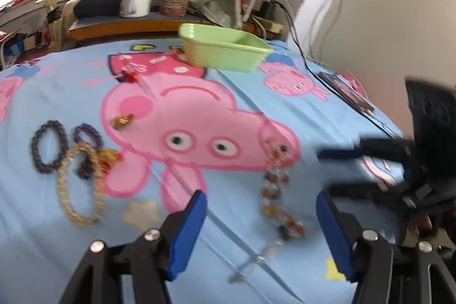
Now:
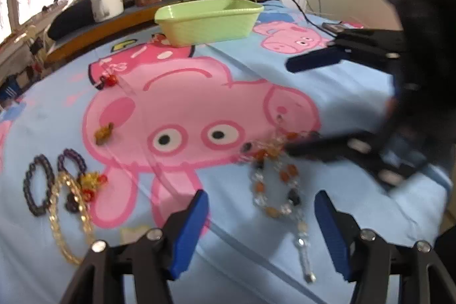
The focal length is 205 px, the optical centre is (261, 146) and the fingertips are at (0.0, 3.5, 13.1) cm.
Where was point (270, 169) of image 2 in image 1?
[260, 183]
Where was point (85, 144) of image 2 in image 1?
[103, 125]
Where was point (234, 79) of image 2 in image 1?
[238, 107]
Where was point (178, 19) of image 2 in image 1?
[200, 42]
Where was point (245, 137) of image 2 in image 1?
[242, 154]
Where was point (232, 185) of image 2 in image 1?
[230, 189]
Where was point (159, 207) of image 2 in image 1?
[167, 190]
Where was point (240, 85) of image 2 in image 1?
[242, 112]
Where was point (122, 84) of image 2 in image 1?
[142, 84]
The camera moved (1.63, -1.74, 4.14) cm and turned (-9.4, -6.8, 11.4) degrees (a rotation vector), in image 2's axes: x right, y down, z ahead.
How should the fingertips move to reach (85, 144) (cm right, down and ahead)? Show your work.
Match in image 1: (103, 125)
Lens distortion: too large to triangulate
Depth ≈ 13.7 cm
Right of the camera ≈ -16.3 cm
Down from the camera ≈ -0.1 cm
From the fingertips = (right, down, depth) - fingertips = (-16.3, -0.1, 13.7) - (0.0, 3.5, 13.1) = (-16.3, -3.6, 0.6) cm
Between the fingers? no
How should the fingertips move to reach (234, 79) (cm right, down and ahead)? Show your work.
Match in image 1: (238, 107)
Lens distortion: small
Without the rotation = (238, 107) rotated by (9.4, 6.8, -11.4) degrees = (251, 75)
Shift in x = 251 - 234 = 17 px
Pixels from centre = 251 - 261 = -10 px
Depth = (focal length × move right - pixels from centre × move ahead) / shift = (205 × 1.63 - (-10) × 4.14) / 17 = (334.15 - (-41.4)) / 17 = 375.55 / 17 = 22.1 cm
Right of the camera ≈ -2.9 cm
Down from the camera ≈ -7.5 cm
From the fingertips = (right, down, depth) - fingertips = (-2.9, -7.5, 22.1) - (0.0, 3.5, 13.1) = (-2.9, -11.0, 9.0) cm
Between the fingers? no
